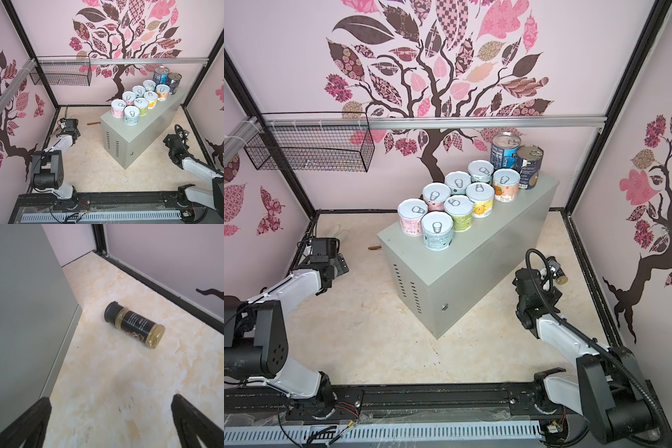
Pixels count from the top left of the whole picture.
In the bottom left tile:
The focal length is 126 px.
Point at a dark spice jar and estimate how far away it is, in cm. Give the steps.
Position in the image: (134, 326)
Edges: (105, 308), (160, 339)
Size in the image = sqrt((160 - 105)^2 + (339 - 308)^2) = 63 px
Physical size: about 10.7 cm
Distance from the camera = focal length * physical size / size in the image = 126 * 10.7 / 63 = 21.4 cm
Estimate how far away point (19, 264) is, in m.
0.140
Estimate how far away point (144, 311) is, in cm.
26.4
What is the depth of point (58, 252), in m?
0.421
